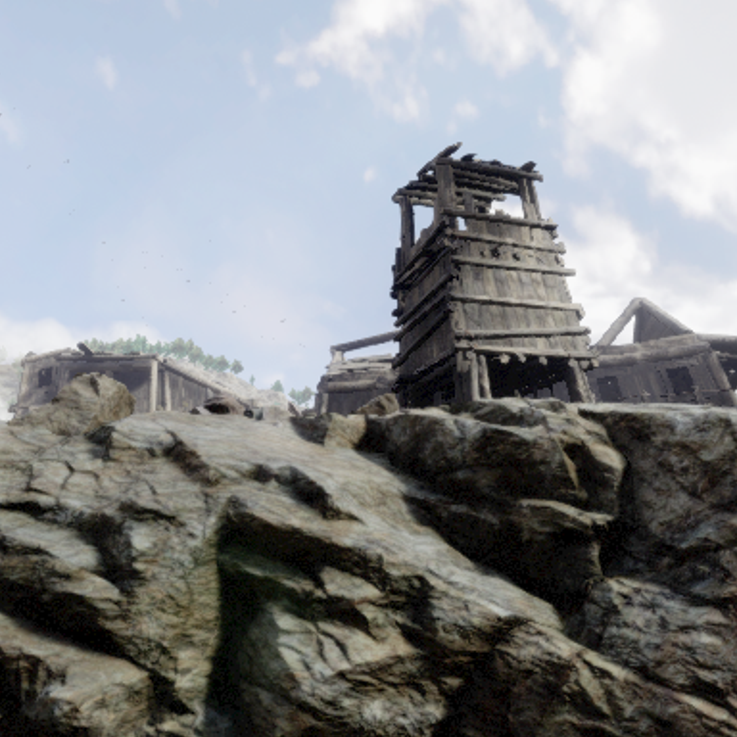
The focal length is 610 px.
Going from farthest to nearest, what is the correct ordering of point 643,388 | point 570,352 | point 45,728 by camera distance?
point 643,388 → point 570,352 → point 45,728

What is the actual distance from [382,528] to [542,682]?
60.5 inches

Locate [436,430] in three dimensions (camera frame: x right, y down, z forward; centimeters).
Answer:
(66, 62, 638)

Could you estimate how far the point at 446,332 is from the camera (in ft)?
50.6

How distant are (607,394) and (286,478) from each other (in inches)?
969

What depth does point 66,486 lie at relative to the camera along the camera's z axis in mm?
5077

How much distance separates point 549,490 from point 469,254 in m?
10.8

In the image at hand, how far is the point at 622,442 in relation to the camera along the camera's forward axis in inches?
237

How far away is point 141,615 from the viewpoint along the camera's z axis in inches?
173

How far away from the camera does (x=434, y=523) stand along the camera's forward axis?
19.3 feet

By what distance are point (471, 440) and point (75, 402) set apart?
4.15 meters

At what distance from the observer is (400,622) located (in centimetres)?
478

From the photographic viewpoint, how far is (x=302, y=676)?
423 cm

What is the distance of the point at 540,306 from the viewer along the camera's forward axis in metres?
15.7

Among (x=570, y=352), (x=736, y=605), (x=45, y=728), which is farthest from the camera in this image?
(x=570, y=352)

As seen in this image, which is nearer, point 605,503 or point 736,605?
point 736,605

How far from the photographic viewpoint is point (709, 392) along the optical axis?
75.9 ft

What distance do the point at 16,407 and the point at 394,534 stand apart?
98.5 feet

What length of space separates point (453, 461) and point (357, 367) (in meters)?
19.9

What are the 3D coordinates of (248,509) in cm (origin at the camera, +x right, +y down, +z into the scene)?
(-100, 115, 502)

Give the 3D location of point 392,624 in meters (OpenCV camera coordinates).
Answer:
(0.15, 1.91, 4.75)

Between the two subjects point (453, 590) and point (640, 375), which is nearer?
point (453, 590)
